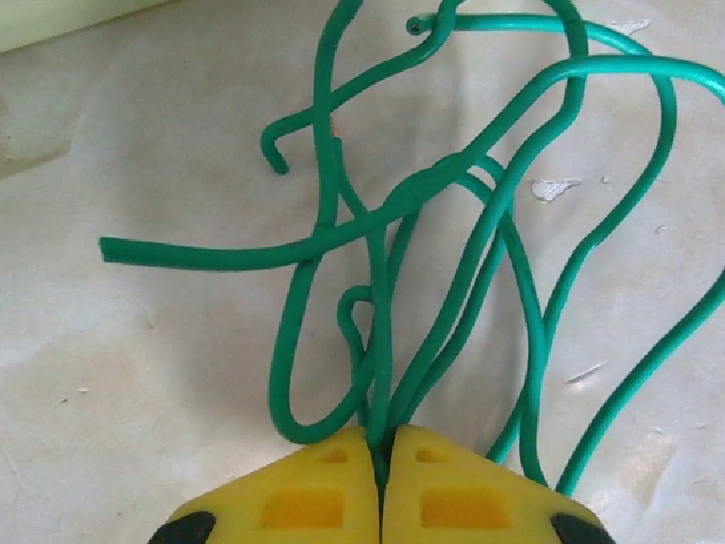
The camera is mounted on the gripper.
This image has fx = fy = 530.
Of the point at (564, 503) and the point at (369, 43), the camera is closer to the point at (564, 503).
The straight-line distance between the point at (564, 503) and the point at (65, 403) is eight centimetres.
In camera coordinates, the point at (325, 273) has a depth of eleven centimetres.
In this image, the depth of the point at (628, 305) is roughly eleven centimetres.
